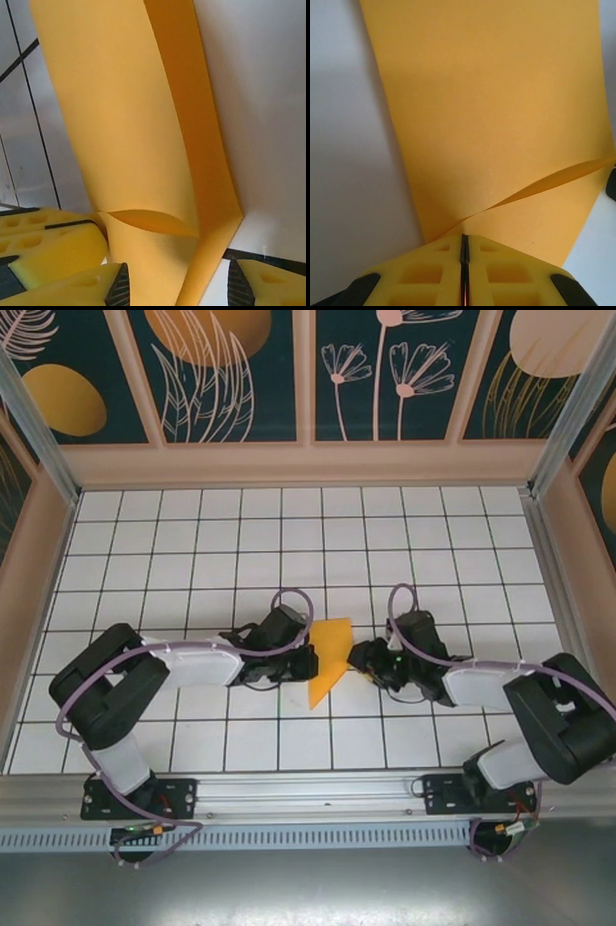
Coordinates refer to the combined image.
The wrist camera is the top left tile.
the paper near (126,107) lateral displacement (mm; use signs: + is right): -17
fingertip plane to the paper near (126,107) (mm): 41
